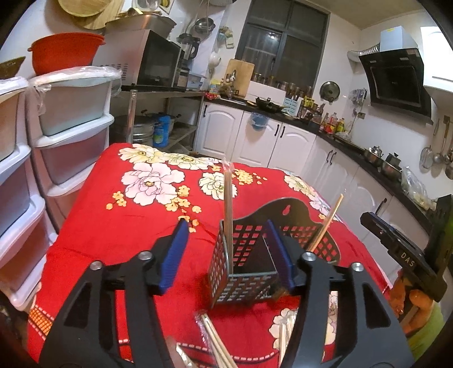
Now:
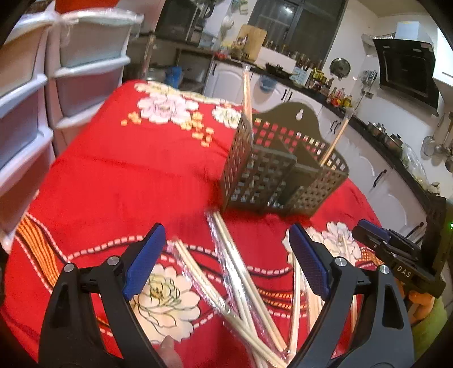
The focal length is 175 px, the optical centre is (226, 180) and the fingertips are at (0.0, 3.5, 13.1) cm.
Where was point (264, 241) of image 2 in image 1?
[251, 332]
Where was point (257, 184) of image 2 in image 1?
[240, 291]
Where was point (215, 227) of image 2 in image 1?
[203, 327]
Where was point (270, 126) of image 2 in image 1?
[253, 229]
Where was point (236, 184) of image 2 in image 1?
[220, 294]
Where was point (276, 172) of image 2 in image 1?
[258, 283]
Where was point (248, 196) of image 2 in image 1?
[234, 297]
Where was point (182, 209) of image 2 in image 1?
[172, 311]
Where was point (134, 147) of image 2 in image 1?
[121, 241]
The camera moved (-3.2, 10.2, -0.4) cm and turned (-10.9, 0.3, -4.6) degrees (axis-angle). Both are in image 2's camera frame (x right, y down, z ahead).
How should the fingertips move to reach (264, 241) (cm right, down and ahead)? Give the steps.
Same point in image 1: (251, 332)
Lens distortion: too large to triangulate
Depth ≈ 22.1 cm
Right of the camera ≈ 5.1 cm
Down from the camera ≈ 8.1 cm
Offset = (right, down, depth) − fingertips = (5.1, 8.1, 22.1) − (0.0, 3.5, 13.1) = (5.1, 4.6, 9.0) cm
Would the fingertips close on that exact spot? no
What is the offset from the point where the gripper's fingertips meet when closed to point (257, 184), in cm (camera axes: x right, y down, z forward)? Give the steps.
Same point in image 1: (240, 291)
Lens distortion: too large to triangulate
Depth ≈ 22.1 cm
Right of the camera = (x − centre x) × depth / focal length = (257 − 226) × 22.1 / 175 = 3.9 cm
Down from the camera = (y − centre y) × depth / focal length = (184 − 180) × 22.1 / 175 = 0.5 cm
Offset = (right, down, depth) − fingertips = (3.9, 0.5, 22.1) − (0.0, 3.5, 13.1) = (3.9, -3.0, 9.0) cm
Would the fingertips close on that exact spot? no
